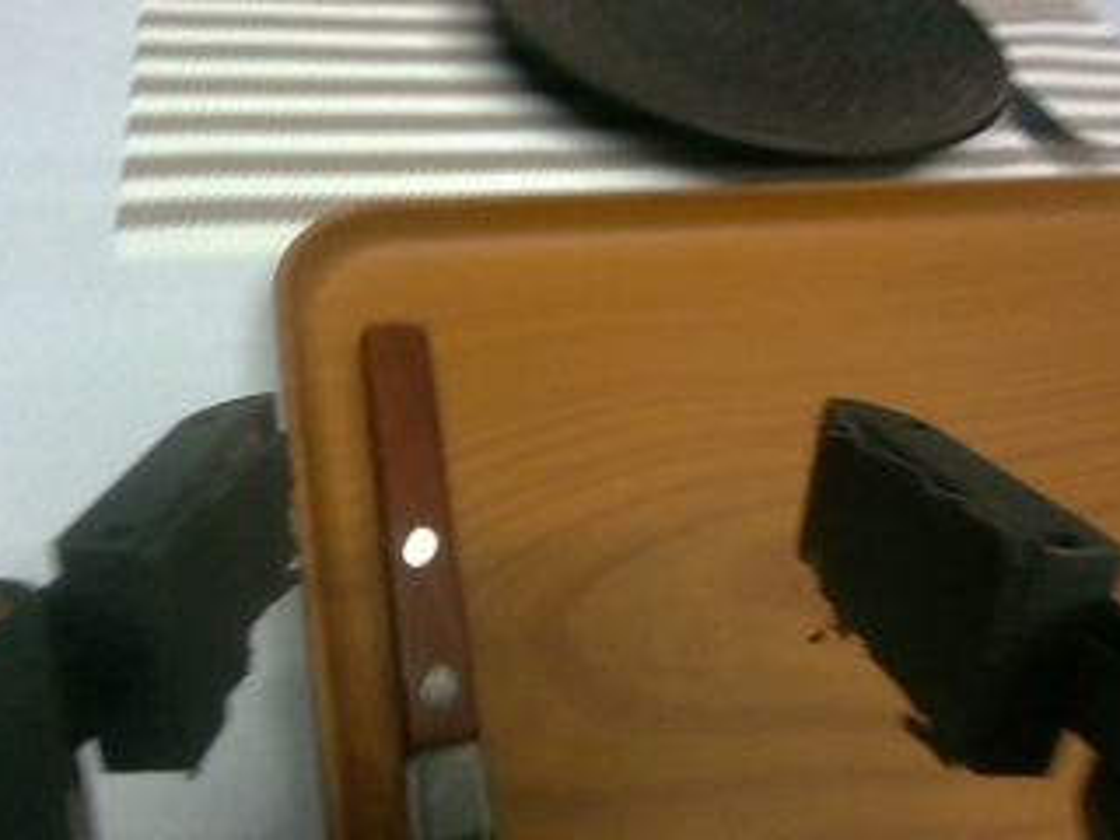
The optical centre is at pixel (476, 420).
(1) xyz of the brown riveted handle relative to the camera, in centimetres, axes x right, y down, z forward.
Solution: [-0.7, 4.8, 12.9]
